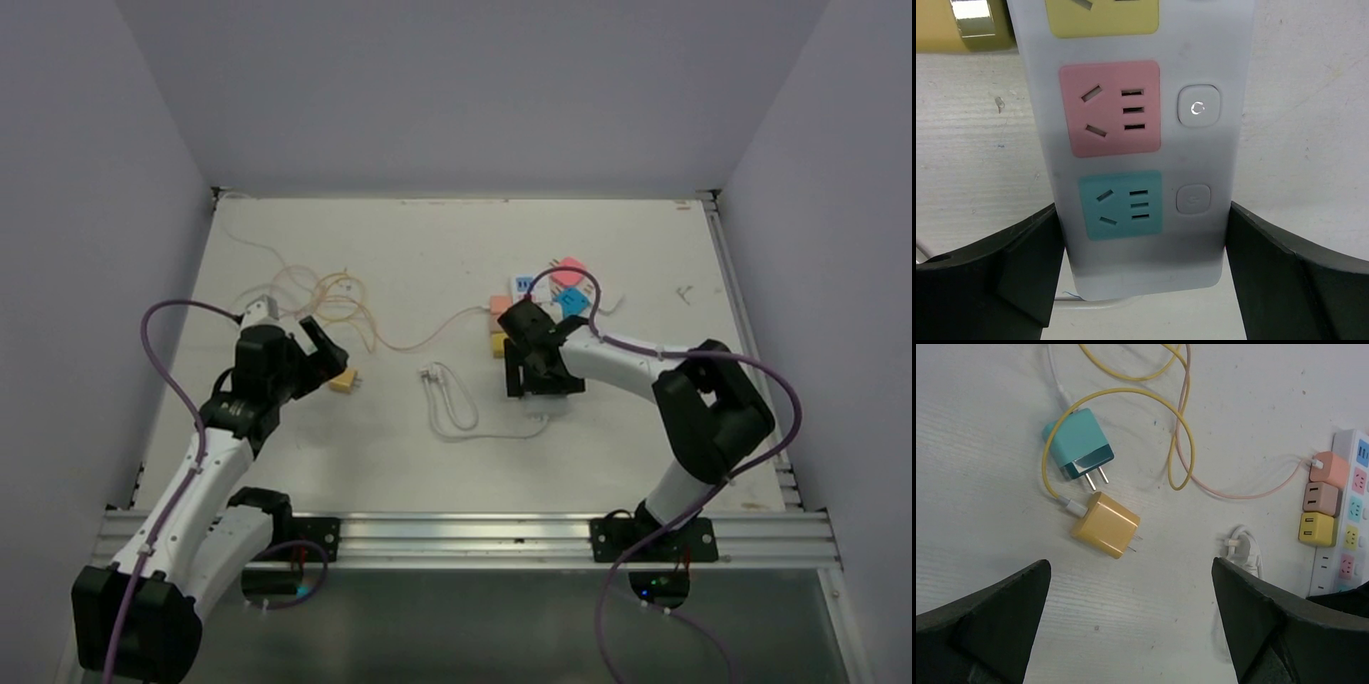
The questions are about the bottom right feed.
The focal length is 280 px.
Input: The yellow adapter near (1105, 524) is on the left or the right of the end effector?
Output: left
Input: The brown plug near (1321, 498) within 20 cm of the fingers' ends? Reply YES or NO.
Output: NO.
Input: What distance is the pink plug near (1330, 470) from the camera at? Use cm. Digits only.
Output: 36.1
